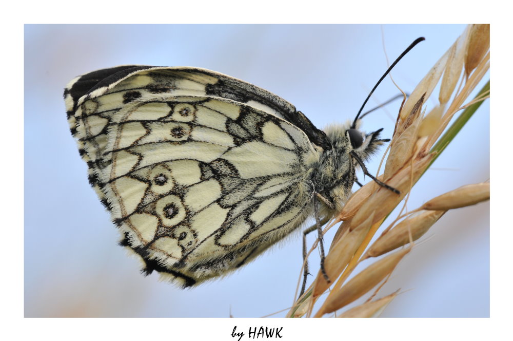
### So how far away from us is the marbled white butterfly at 208,165 in this picture in cm? Reply in plain English.
Close to 3.9 centimeters.

